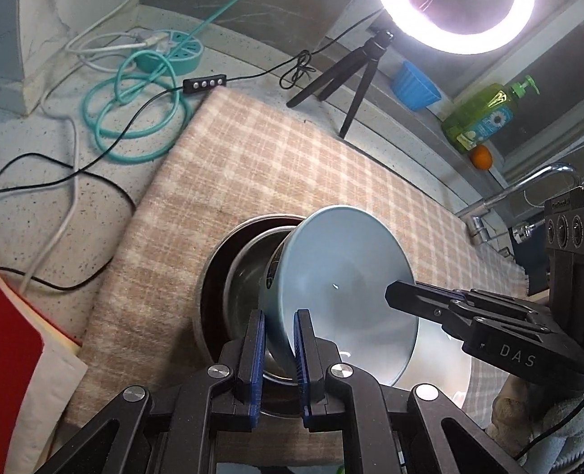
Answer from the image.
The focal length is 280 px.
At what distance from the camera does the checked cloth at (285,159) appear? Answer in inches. 12.8
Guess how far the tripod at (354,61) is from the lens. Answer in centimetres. 34.8
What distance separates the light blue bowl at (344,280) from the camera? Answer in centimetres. 17.3
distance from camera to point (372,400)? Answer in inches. 2.5
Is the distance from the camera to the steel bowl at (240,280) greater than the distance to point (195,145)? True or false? False.
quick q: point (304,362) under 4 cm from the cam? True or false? False.
